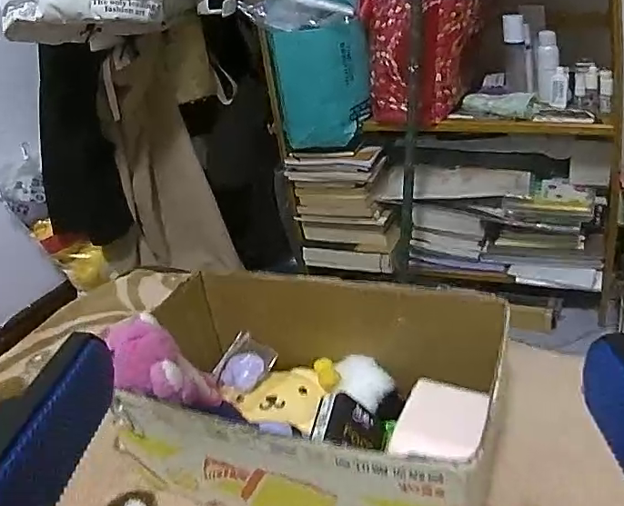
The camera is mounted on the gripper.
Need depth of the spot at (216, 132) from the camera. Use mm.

Roughly 1256 mm

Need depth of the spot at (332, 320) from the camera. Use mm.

Roughly 418 mm

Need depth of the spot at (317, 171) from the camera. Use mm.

Roughly 1131 mm

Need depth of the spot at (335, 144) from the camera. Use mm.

Roughly 1088 mm

